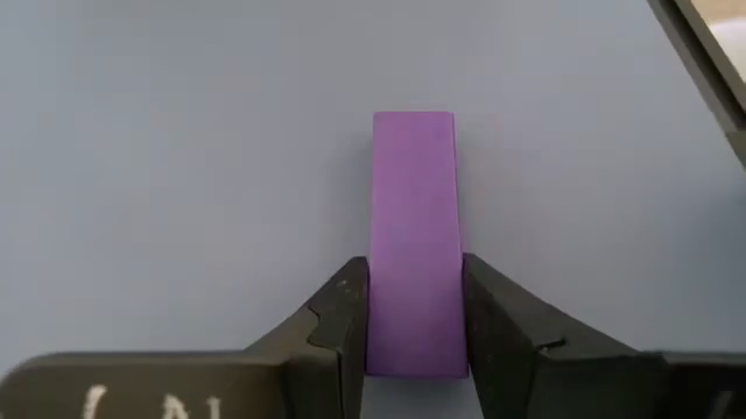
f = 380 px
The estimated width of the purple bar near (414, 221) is 2.4 centimeters.
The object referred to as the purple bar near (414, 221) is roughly 7.4 centimeters long.
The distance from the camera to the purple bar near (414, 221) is 10.3 centimeters.
